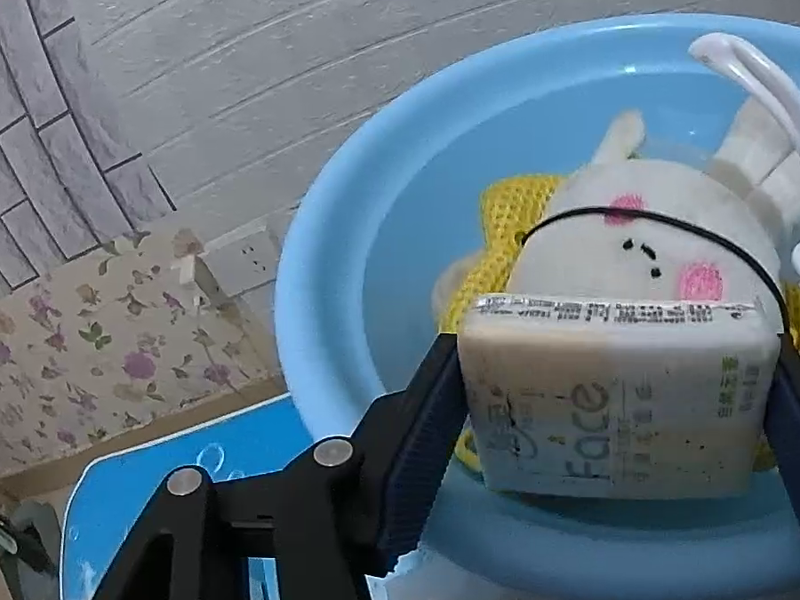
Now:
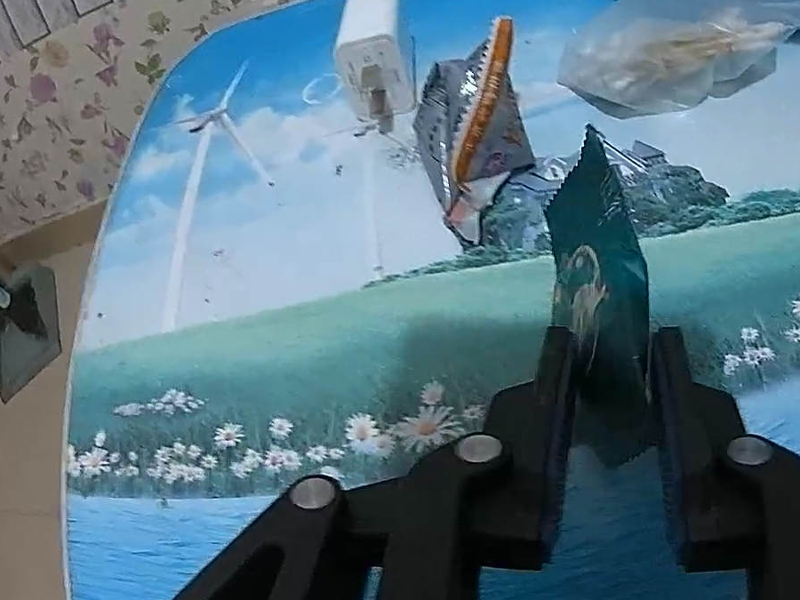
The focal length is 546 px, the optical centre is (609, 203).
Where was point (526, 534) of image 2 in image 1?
on the gripper
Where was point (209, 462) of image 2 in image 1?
out of view
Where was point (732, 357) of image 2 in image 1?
out of view
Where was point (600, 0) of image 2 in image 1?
hidden
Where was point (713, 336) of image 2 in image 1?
out of view
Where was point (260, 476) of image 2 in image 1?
out of view
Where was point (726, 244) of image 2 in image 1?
out of view
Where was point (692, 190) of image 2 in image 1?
out of view
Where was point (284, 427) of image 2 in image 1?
out of view
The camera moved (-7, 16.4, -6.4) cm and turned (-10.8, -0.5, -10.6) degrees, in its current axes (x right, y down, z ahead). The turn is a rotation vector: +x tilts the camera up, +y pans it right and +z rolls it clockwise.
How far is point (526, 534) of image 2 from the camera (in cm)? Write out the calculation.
Same point in image 1: it moves with the camera, so can't triangulate
Depth by eye ≈ 6.5 cm
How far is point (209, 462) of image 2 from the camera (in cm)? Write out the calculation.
Same point in image 1: out of view, so can't triangulate
Depth by eye ≈ 11.7 cm
